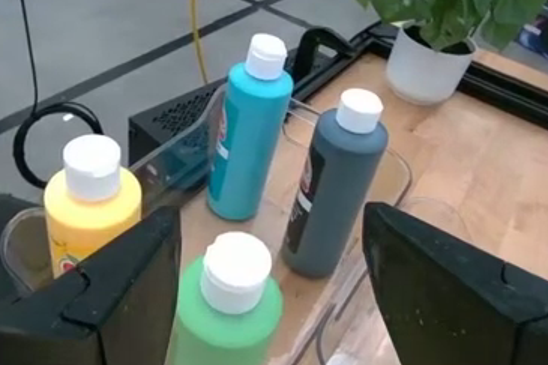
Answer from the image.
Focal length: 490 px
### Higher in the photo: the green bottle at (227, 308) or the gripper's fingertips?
the gripper's fingertips

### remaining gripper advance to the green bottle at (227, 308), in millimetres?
~65 millimetres

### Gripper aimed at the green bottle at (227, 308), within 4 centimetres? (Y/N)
N

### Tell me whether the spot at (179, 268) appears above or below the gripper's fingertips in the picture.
below

